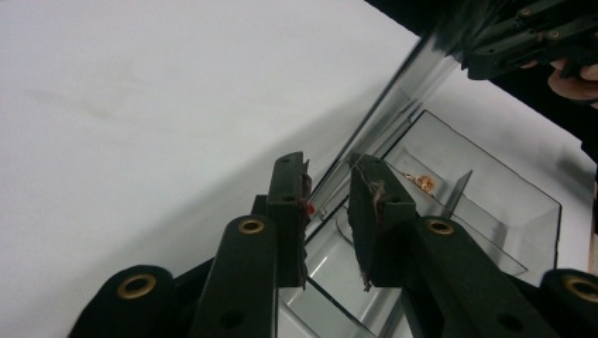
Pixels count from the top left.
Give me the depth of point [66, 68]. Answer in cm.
Looks like 23.2 centimetres.
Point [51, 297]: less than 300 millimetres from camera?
Yes
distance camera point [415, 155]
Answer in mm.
That's 276 millimetres.
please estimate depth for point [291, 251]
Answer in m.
0.079 metres from the camera.
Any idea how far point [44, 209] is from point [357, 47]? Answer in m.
I get 0.353 metres.
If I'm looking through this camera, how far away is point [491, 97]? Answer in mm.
I'd estimate 405 millimetres.
